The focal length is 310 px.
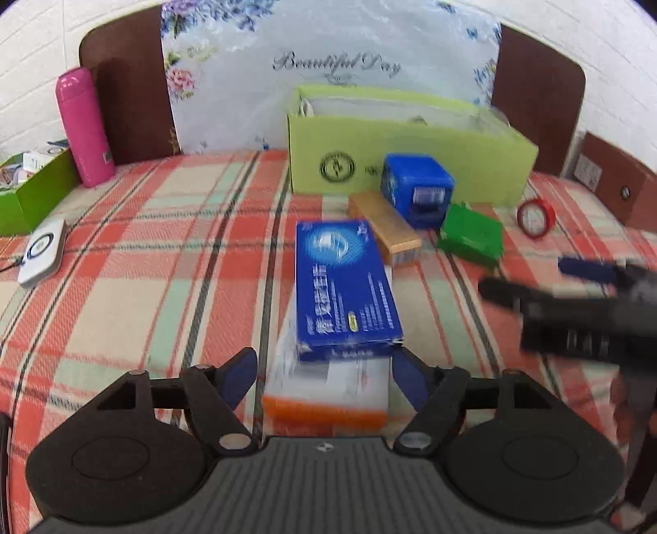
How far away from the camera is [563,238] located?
29.9 centimetres

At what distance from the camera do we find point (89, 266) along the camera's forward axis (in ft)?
0.763

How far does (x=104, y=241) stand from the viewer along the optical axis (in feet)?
0.849

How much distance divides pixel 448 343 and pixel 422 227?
0.125 meters

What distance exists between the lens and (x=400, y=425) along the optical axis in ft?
0.512

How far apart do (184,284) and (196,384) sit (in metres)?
0.162

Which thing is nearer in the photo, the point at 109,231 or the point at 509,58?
the point at 109,231

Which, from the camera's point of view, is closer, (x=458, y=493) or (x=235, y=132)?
(x=458, y=493)

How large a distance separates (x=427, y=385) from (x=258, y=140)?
424mm

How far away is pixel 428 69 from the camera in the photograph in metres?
0.342

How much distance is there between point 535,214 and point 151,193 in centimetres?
45.6

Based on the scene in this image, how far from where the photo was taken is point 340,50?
1.067 ft

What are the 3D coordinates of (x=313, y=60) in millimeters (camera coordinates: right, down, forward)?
(-14, -292, 336)

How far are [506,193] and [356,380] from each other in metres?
0.301

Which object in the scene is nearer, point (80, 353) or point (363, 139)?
point (80, 353)

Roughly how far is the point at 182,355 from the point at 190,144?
36.3 cm

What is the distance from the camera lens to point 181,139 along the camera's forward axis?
402mm

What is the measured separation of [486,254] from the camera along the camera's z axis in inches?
9.48

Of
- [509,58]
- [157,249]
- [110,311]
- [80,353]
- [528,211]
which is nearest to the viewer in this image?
[80,353]

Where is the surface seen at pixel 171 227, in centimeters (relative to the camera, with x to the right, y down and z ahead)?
(-15.1, -5.0, 27.4)

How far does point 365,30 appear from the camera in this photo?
0.305m

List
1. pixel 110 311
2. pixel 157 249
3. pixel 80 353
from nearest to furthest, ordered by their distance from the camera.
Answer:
pixel 80 353, pixel 110 311, pixel 157 249

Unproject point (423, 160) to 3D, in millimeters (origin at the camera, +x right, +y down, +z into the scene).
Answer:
(95, -114, 269)
